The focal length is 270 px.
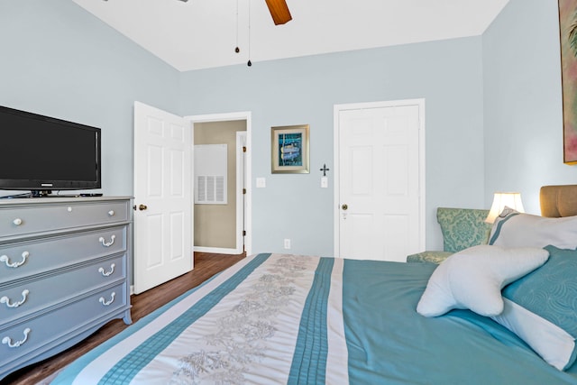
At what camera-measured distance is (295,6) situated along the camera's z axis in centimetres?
234

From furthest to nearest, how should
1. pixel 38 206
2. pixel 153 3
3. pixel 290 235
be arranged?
pixel 290 235 > pixel 153 3 > pixel 38 206

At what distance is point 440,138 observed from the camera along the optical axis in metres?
2.88

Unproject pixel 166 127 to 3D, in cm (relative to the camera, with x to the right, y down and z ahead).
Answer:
(-145, -77, 316)

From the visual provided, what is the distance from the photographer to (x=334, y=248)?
3.16m

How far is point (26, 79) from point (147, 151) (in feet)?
3.58

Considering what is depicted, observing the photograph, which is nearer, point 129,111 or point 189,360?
point 189,360

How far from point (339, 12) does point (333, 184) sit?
1.71 m

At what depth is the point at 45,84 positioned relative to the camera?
6.86 feet

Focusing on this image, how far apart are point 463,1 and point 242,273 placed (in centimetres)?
286

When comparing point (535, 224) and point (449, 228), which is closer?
point (535, 224)

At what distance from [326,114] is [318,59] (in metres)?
0.66

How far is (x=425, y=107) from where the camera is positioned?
2910mm

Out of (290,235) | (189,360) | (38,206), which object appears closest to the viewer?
(189,360)

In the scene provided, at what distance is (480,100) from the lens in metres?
2.78

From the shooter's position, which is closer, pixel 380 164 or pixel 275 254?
pixel 275 254

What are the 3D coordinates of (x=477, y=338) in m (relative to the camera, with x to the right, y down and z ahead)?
(0.59, 0.45, 0.83)

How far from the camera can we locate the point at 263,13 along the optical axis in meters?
2.44

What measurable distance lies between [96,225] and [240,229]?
2702 millimetres

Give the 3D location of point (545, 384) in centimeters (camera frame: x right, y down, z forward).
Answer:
(61, 46, 63)

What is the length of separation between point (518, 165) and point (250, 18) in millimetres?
2651

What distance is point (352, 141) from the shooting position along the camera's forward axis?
3113 mm

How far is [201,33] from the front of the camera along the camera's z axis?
2.77 m
